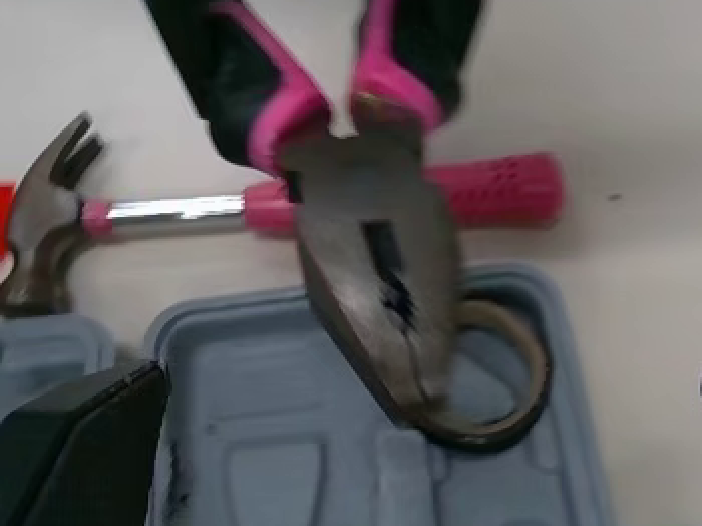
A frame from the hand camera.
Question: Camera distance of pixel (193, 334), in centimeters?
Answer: I'd say 23.4 cm.

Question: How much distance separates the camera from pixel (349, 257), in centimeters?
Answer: That's 13.6 cm.

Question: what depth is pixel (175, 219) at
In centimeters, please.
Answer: It's 26.0 cm away.

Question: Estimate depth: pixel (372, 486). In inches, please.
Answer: Close to 8.3 in.

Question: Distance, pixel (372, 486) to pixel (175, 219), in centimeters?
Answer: ~11.1 cm

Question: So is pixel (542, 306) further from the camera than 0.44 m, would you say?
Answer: No

